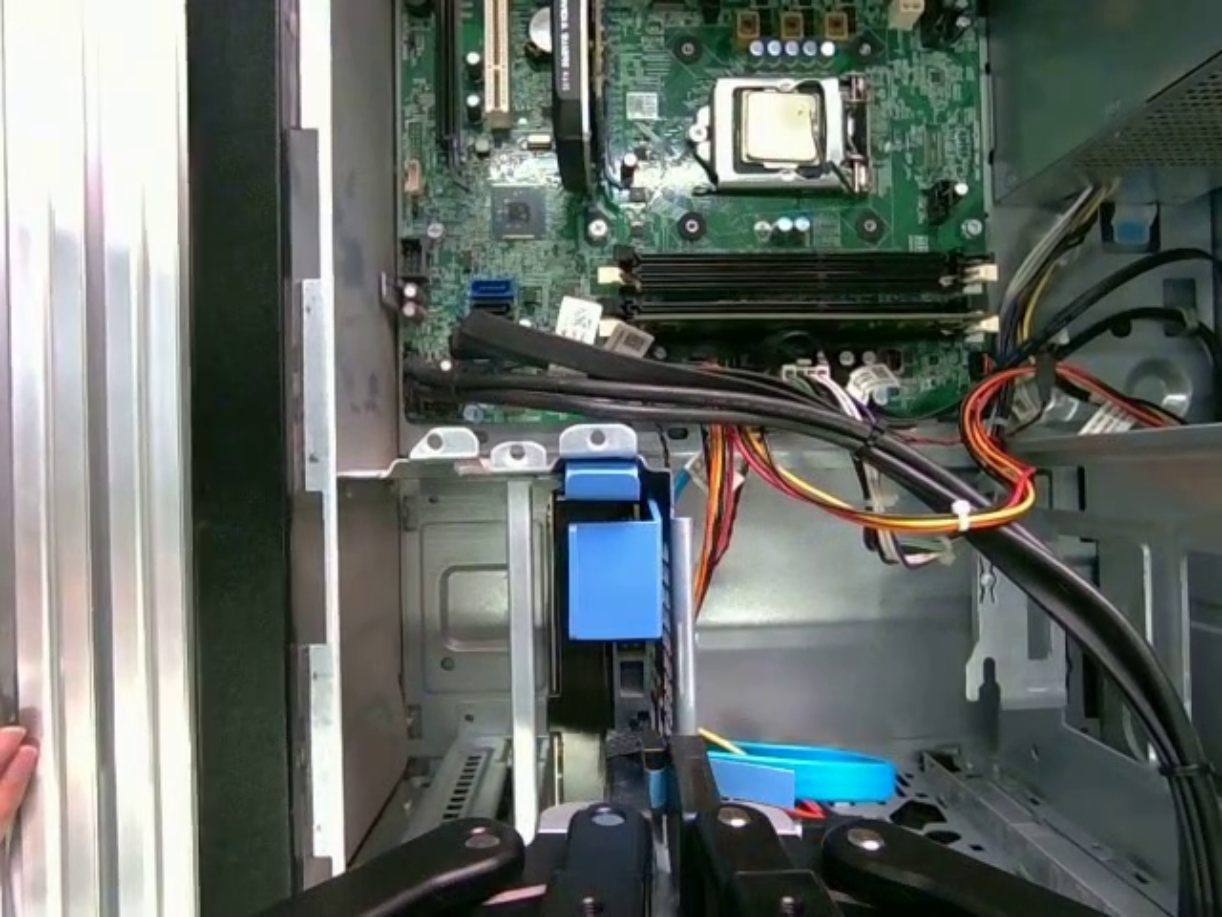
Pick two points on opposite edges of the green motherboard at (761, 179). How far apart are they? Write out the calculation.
True size ~ 24.3 cm
Edge pixels: (401, 179), (984, 179)
Size in pixels = 984 - 401 = 583 px
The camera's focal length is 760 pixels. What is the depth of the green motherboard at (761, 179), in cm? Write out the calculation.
Distance = focal length * true size / size in pixels = 760 * 24.3 / 583 = 31.7 cm
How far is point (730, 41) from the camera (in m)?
0.31
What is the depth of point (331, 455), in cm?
15.7
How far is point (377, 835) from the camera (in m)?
0.25
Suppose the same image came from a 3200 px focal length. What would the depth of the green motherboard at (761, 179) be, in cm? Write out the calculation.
Distance = focal length * true size / size in pixels = 3200 * 24.3 / 583 = 133.4 cm
